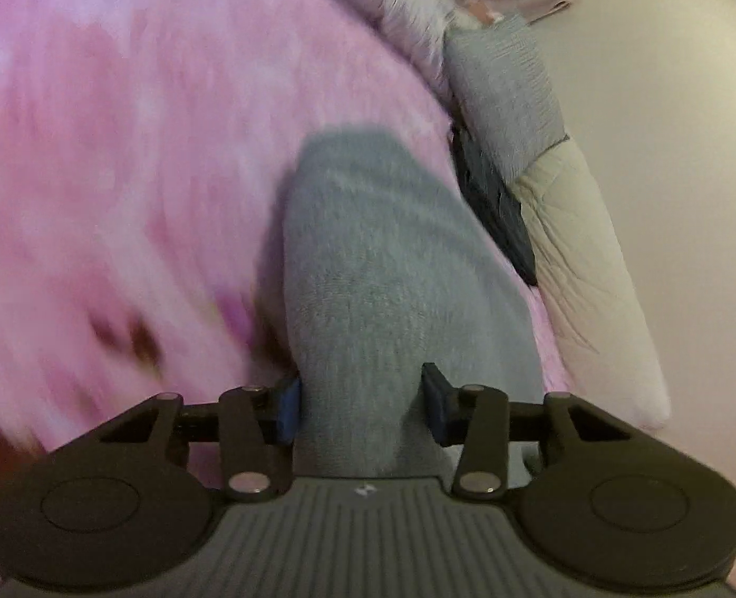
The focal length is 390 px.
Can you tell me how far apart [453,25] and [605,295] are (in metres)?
0.76

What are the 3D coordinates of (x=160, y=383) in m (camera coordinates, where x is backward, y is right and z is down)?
(-0.140, -0.083, 0.035)

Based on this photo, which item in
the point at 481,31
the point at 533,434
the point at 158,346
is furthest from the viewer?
the point at 481,31

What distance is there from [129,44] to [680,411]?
4.170 ft

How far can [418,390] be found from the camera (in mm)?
137

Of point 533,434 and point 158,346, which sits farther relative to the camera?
point 158,346

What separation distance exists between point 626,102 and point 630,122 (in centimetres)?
9.0

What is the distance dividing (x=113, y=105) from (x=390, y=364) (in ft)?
0.62

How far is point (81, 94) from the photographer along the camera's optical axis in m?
0.14

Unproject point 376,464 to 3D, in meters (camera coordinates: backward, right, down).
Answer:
(-0.121, 0.003, 0.055)

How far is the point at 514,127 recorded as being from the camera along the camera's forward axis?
83.6cm

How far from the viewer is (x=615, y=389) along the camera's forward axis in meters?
0.79

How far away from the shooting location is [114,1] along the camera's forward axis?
0.532ft

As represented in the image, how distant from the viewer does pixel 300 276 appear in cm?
15.9

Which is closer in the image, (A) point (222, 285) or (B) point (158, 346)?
(B) point (158, 346)

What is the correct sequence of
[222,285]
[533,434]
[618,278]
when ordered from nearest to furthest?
[533,434] < [222,285] < [618,278]

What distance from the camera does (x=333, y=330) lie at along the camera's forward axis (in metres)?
0.14

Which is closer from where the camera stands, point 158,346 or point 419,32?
point 158,346

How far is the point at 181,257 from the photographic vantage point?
17.1 centimetres

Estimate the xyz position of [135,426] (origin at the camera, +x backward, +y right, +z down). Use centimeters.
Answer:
(-7.8, -5.5, 3.1)

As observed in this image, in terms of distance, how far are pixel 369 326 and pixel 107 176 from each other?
138mm

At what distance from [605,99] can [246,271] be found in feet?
4.62

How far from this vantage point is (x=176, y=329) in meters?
0.16
